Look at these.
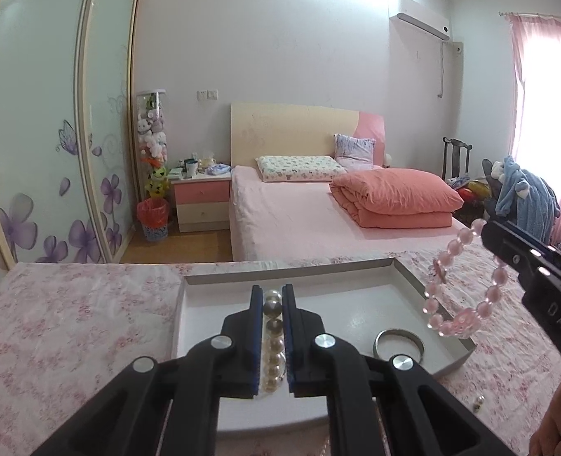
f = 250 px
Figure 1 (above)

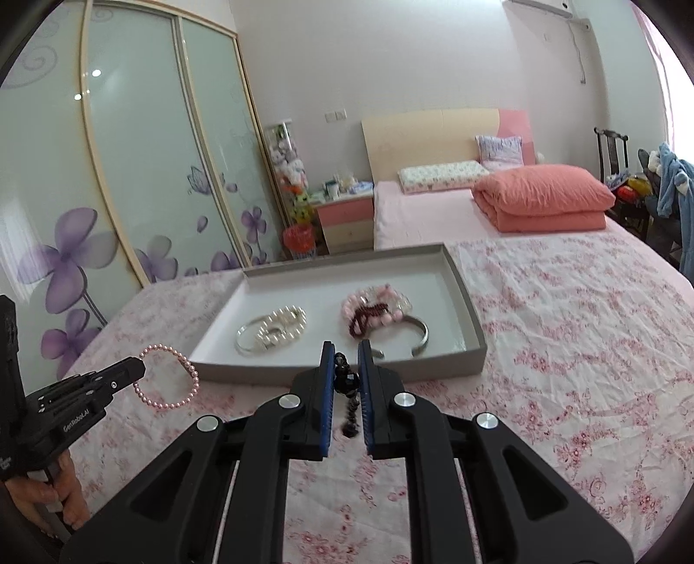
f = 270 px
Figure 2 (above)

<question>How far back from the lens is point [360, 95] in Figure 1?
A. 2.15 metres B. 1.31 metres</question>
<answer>A</answer>
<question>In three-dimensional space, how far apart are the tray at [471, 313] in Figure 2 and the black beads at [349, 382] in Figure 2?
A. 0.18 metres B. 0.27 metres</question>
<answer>A</answer>
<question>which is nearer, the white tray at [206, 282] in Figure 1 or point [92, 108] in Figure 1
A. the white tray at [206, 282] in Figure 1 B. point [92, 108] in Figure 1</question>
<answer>A</answer>
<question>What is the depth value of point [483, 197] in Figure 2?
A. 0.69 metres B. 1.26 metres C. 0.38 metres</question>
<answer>B</answer>
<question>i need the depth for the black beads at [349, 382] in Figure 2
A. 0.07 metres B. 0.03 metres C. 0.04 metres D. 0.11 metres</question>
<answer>D</answer>
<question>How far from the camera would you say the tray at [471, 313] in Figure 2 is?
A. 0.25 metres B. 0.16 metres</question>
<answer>A</answer>
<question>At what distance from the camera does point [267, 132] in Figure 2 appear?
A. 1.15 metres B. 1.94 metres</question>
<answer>B</answer>
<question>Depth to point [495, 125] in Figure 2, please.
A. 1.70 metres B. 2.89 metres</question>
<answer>A</answer>
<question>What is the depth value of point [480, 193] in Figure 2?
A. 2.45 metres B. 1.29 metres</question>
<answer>B</answer>
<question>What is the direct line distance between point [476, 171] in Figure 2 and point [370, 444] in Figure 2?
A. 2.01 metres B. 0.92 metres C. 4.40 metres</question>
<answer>A</answer>
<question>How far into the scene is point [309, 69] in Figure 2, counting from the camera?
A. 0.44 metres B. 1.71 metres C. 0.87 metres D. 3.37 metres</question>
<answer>B</answer>
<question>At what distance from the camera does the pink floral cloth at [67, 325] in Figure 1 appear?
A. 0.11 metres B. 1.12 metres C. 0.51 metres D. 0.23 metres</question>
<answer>D</answer>
